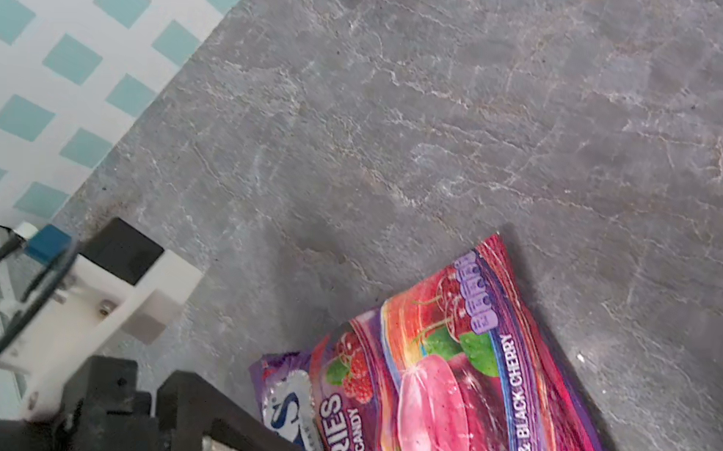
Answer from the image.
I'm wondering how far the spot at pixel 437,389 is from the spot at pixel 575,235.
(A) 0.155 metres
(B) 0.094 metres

B

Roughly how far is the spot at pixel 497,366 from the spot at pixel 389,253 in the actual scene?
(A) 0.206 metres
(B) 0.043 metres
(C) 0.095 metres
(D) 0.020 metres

C

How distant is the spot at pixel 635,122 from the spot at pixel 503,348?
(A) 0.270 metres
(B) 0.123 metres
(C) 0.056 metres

B

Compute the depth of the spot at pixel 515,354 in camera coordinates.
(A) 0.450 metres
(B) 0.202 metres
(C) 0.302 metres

B

